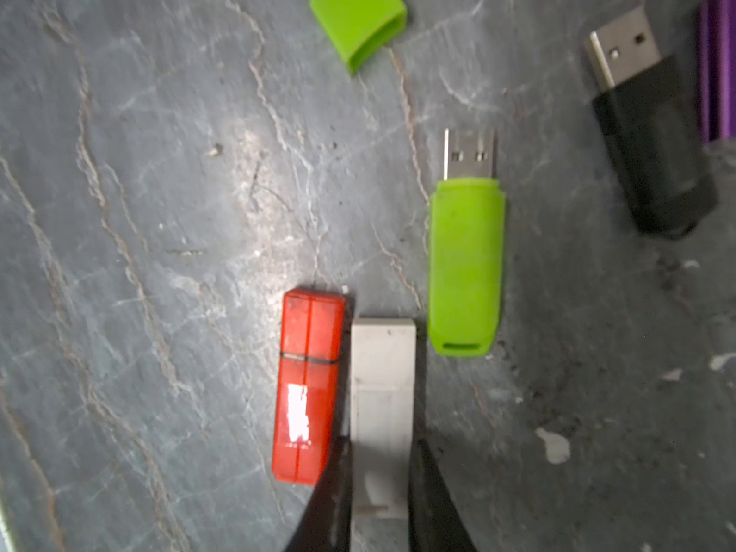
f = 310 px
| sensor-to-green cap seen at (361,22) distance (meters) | 0.074 |
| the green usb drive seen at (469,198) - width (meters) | 0.018 |
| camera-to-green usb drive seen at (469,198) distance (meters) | 0.077 |
